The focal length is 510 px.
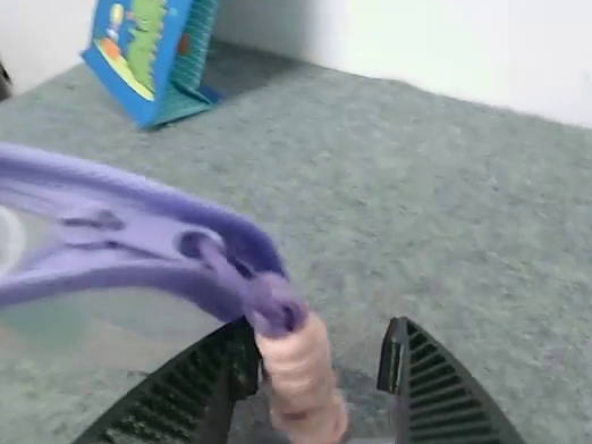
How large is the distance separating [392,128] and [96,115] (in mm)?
306

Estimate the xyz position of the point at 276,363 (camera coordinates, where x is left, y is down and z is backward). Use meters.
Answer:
(0.005, 0.033, -0.120)

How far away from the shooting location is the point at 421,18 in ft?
1.514

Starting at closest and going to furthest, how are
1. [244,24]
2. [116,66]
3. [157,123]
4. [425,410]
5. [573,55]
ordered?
[425,410]
[573,55]
[157,123]
[116,66]
[244,24]

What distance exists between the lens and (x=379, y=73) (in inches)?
20.56

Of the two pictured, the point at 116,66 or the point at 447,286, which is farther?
the point at 116,66

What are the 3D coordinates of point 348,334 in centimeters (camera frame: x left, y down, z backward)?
(-3.1, 6.5, -29.4)

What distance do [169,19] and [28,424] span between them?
1.150 ft

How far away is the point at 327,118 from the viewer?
1.570 ft

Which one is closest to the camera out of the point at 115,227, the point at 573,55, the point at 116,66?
the point at 115,227

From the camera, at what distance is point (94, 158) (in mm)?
474

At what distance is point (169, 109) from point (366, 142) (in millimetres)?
195

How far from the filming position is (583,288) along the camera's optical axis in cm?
29.9

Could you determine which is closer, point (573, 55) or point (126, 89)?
point (573, 55)

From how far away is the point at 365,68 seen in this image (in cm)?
52.9

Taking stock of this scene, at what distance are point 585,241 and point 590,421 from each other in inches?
5.04

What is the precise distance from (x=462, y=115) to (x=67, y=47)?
2.434 feet

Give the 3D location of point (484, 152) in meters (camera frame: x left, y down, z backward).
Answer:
(-0.151, -0.055, -0.410)

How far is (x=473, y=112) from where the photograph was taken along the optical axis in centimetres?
45.4

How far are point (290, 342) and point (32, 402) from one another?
0.763 ft

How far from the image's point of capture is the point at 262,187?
0.410 metres

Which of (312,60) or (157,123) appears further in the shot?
(312,60)

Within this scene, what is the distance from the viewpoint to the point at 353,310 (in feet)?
1.007
